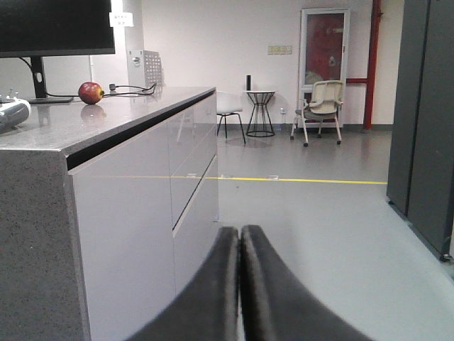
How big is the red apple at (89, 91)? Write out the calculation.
True size ~ 7.9 cm
Edge pixels: (82, 84), (99, 101)
Size in the image = sqrt((99 - 82)**2 + (101 - 84)**2) = 24 px
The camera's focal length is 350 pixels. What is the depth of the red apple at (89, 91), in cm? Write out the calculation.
Distance from the camera = focal length * true size / size in the image = 350 * 7.9 / 24 = 115.2 cm
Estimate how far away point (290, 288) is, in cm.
8.0
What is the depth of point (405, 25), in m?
2.441
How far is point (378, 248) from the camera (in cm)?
210.6
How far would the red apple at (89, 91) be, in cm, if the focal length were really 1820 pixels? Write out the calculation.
Distance from the camera = focal length * true size / size in the image = 1820 * 7.9 / 24 = 599.1 cm
